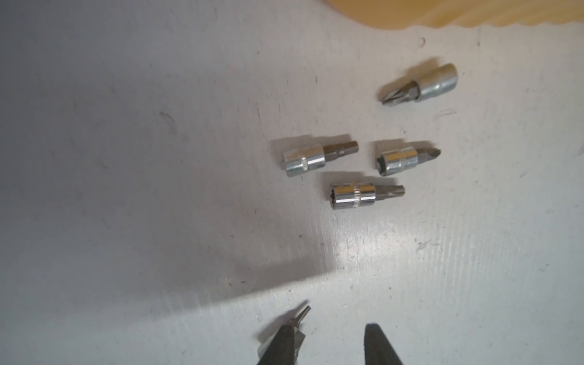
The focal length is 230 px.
Distance from the point at (419, 246) to the desktop at pixel (117, 179), in inches? 5.9
What's the camera's distance to the point at (286, 323), in inches? 4.7
What's the camera depth reading for the desktop at pixel (117, 179), in inches? 3.8
